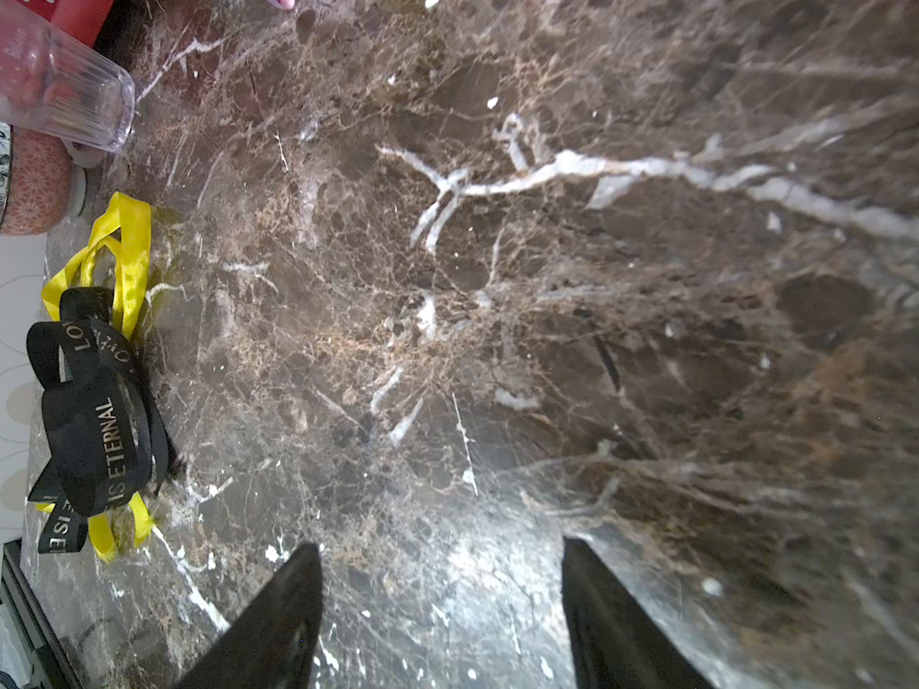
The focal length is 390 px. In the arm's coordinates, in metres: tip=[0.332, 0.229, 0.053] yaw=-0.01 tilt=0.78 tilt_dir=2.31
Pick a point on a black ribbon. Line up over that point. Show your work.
Black ribbon: pixel (95, 418)
Going straight down, the gripper lands at: (512, 511)
Gap right in the picture ≈ -0.337 m
Gap up in the picture ≈ 0.008 m
Picture right, in the arm's axes = (cos(yaw), sin(yaw)) = (cos(-0.01), sin(-0.01)) = (1.000, -0.010)
Picture up, in the arm's axes = (-sin(yaw), cos(yaw)) = (0.010, 1.000)
Move = gap right · picture right + gap up · picture up = -0.337 · (1.000, -0.010) + 0.008 · (0.010, 1.000) = (-0.337, 0.011) m
Target = tip + move = (0.332, 0.229) + (-0.337, 0.011) = (-0.005, 0.240) m
Length of the move = √((-0.337)² + 0.011²) = 0.337 m
Lined up to begin with (within 0.02 m)? 0.337 ≥ 0.02, so no
